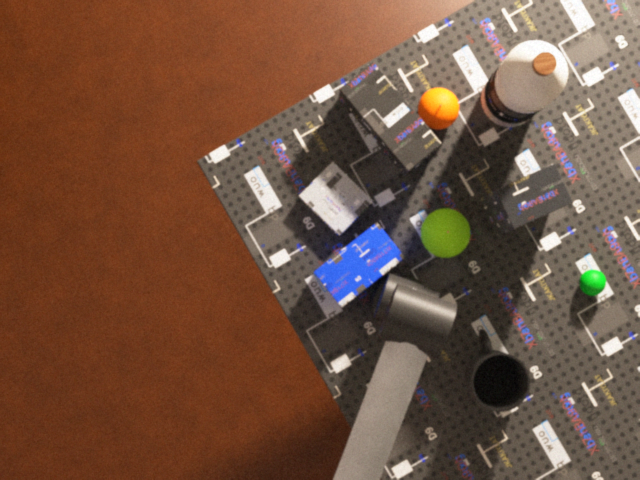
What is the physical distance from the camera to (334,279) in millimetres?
1861

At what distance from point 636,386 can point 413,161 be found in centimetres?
48.9

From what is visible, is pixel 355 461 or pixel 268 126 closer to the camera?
pixel 355 461

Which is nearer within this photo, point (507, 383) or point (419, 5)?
point (507, 383)

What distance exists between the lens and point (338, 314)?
76.06 inches

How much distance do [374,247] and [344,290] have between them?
7.7 cm

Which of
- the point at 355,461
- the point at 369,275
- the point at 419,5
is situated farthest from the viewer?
the point at 419,5

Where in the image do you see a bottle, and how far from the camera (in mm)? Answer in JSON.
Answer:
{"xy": [524, 83], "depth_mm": 1680}

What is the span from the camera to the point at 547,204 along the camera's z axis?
1.764 metres

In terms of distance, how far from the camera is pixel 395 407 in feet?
4.920

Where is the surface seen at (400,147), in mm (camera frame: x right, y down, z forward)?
(118, -135, 1852)

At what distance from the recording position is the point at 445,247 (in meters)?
1.873

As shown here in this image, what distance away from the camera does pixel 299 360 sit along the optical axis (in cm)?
280.0

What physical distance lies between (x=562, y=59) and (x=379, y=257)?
393 mm

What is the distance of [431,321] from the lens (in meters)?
1.466

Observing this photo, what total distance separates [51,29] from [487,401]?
1435 mm

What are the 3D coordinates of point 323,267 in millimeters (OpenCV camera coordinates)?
(5, 40, 1862)

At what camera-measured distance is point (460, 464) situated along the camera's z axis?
6.310 ft
